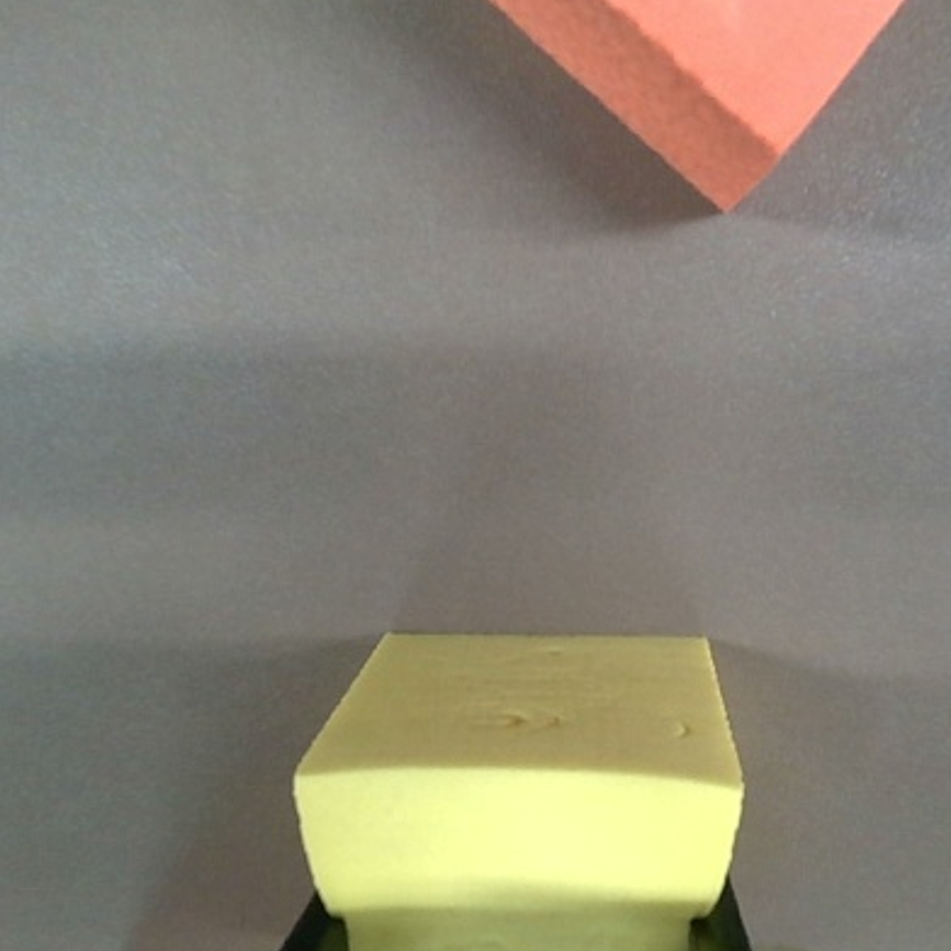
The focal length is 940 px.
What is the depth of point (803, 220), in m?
0.164
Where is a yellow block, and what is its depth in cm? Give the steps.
Position in the image: (521, 801)
Opposite edges: (317, 885), (721, 885)
Size in the image = 721 - 317 = 404 px
True size ~ 5.7 cm
Depth = focal length * true size / size in the image = 940 * 5.7 / 404 = 13.3 cm
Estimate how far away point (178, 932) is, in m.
0.202
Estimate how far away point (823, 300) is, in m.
0.167
